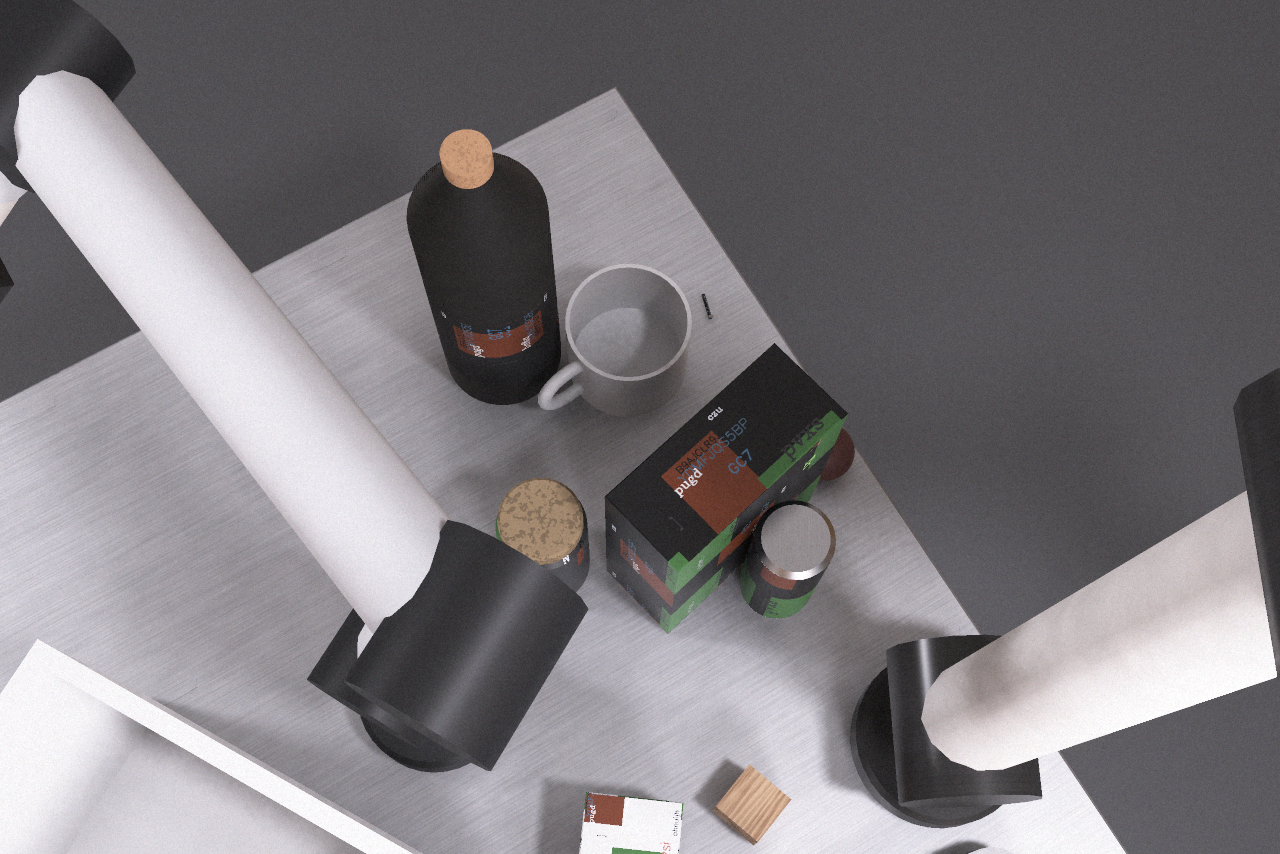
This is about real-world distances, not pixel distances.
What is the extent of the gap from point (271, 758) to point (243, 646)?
0.083m

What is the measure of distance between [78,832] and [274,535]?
0.791 feet

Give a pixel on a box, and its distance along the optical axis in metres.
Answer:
(718,486), 0.932 metres

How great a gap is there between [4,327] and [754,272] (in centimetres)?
101.0

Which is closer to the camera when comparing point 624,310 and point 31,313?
point 624,310

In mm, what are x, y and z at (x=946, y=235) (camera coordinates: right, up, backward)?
(423, 264, -2113)

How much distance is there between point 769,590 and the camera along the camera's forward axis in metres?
1.029

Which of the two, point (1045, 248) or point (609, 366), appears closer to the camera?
point (609, 366)

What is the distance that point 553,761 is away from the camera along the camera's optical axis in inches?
42.23

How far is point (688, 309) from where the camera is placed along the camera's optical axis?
43.23 inches

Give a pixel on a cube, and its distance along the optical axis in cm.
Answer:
(752, 805), 103.0 cm

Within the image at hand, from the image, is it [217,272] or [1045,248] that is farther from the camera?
[1045,248]

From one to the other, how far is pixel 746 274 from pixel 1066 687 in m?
1.396

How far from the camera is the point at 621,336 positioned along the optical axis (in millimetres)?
1171

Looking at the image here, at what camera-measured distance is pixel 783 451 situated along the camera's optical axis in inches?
37.01

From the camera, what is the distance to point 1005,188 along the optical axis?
213.7 cm

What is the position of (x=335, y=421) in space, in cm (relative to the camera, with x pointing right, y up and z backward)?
(-14.3, 0.3, -71.9)

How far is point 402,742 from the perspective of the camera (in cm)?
104.1

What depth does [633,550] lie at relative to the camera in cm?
98.0
